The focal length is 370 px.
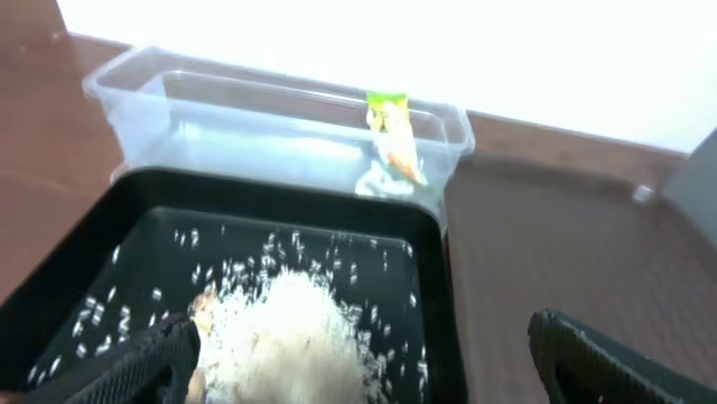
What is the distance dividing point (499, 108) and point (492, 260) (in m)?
0.336

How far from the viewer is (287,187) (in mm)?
321

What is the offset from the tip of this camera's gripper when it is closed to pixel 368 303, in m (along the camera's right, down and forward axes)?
(0.006, 0.046, 0.192)

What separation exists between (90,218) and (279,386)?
0.183 m

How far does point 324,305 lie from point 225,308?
7.2 centimetres

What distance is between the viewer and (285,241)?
32.2 centimetres

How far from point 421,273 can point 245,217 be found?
16.7 centimetres

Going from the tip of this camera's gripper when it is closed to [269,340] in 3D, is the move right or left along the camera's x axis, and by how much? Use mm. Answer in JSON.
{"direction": "left", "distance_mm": 63}

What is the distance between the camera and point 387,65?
0.562 metres

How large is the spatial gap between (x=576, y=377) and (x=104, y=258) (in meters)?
0.316

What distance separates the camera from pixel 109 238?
0.282m

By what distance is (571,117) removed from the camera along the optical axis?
1.925 feet

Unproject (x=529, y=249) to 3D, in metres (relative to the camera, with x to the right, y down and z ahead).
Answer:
(0.168, 0.047, 0.363)

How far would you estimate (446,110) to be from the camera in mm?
378

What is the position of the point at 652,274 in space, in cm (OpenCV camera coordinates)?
(29.4, 7.2, 36.4)

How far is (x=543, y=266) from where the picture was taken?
0.348 metres

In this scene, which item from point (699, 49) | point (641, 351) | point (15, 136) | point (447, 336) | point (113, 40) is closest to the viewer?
point (447, 336)

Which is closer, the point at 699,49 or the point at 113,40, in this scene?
the point at 699,49

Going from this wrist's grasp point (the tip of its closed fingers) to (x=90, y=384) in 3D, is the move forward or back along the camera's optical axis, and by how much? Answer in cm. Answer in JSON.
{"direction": "back", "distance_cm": 3.6}

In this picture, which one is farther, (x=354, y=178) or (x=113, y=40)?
(x=113, y=40)

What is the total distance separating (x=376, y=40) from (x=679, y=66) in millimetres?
444

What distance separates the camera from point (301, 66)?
0.575m

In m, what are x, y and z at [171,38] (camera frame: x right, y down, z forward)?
(-0.300, -0.259, 0.570)

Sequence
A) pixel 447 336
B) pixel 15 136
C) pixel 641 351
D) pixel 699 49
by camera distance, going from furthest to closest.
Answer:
pixel 699 49 → pixel 15 136 → pixel 641 351 → pixel 447 336

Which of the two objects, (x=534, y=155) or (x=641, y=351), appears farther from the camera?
(x=534, y=155)

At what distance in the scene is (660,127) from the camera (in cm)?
58.5

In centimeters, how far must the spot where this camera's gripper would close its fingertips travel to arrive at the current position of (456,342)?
16.5
